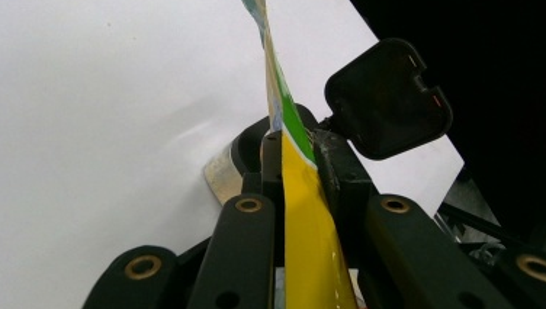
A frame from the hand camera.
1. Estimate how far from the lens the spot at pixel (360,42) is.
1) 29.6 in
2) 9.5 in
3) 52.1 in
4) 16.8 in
4
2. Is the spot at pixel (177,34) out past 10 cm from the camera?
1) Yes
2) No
1
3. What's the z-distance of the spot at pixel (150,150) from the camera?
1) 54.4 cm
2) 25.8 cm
2
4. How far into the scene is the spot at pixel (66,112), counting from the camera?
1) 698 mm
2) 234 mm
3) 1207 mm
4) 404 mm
2
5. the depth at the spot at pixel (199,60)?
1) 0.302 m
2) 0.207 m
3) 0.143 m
1
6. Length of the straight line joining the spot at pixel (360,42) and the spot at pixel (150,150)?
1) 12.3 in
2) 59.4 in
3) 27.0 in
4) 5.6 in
1
